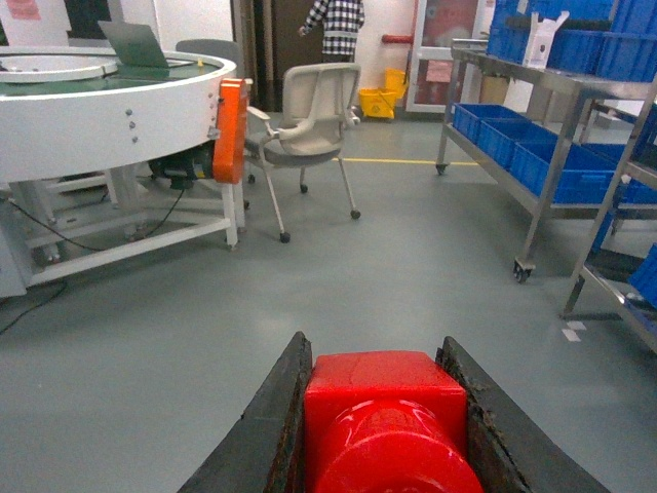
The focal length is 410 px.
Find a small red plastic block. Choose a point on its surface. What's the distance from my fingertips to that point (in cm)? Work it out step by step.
Where the fingertips would meet: at (369, 350), depth ≈ 10.1 cm
Small red plastic block: at (384, 420), depth ≈ 7.1 cm
Ahead = object depth − fingertip depth = 7.1 − 10.1 = -3.0 cm
Right of the fingertips ≈ 0.0 cm
Down from the fingertips ≈ 0.5 cm
Total distance = √(ahead² + right² + down²) = √((-3.0)² + 0.0² + 0.5²) = 3.0 cm
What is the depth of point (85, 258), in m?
1.690
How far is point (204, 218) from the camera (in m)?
2.053
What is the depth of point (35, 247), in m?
1.803
